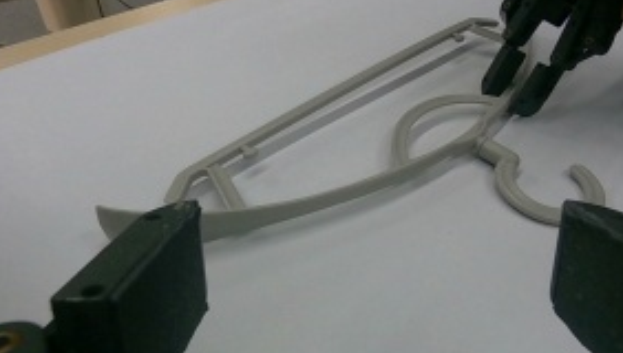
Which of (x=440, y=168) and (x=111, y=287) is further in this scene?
(x=440, y=168)

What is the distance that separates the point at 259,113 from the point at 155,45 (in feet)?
0.510

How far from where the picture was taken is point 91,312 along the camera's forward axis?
65 mm

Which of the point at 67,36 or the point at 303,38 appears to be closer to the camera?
the point at 303,38

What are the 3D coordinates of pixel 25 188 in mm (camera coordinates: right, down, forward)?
(-168, 7, 290)

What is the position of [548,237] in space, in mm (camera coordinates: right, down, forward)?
(132, 34, 257)

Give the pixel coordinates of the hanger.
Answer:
(314, 197)

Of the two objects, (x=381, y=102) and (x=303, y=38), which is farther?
(x=303, y=38)

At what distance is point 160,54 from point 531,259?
0.345 m

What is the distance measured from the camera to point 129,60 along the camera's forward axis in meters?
0.422

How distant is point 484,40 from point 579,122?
0.143 m

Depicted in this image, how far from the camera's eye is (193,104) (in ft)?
1.196

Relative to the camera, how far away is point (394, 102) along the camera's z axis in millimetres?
367

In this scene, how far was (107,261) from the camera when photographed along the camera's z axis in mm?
75

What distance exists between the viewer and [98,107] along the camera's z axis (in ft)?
1.189

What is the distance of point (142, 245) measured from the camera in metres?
0.080

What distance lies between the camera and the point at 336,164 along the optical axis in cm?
30.9

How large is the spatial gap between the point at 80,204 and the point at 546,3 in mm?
330
